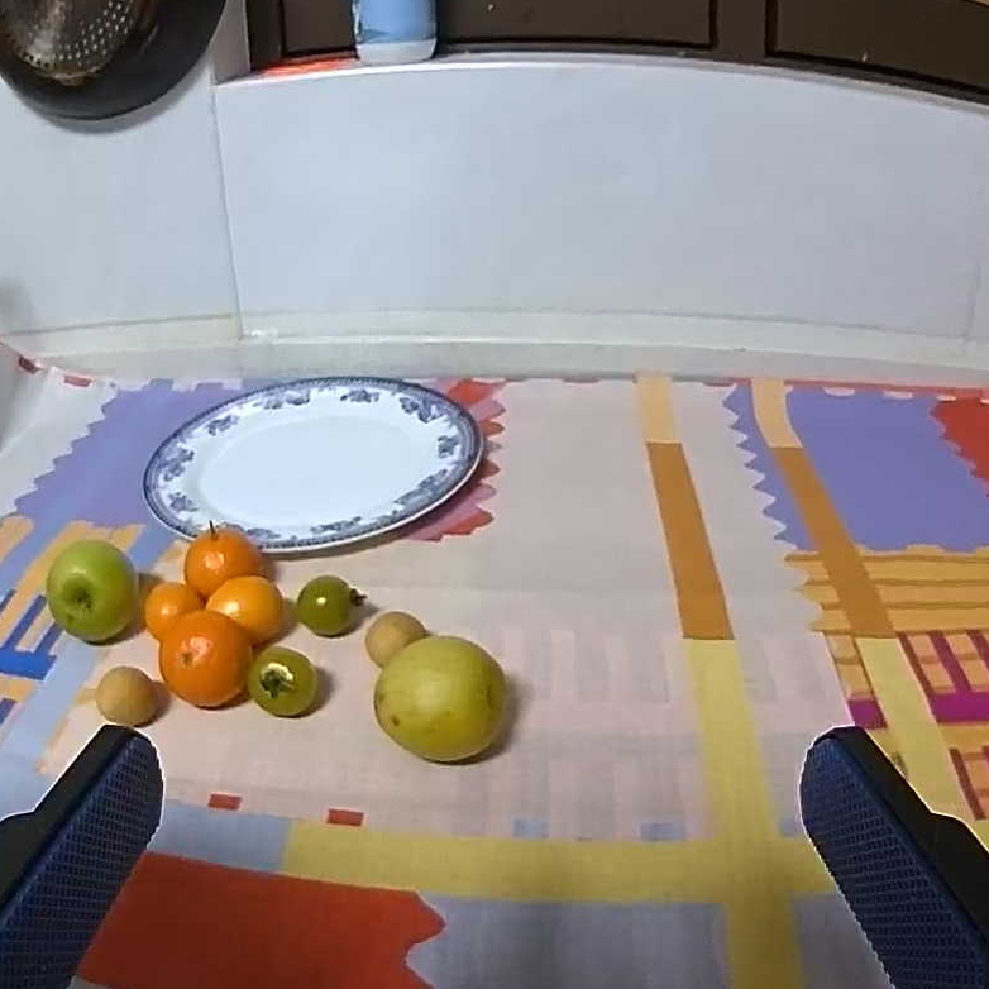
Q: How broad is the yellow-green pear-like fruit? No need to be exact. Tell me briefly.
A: Looks like 5 centimeters.
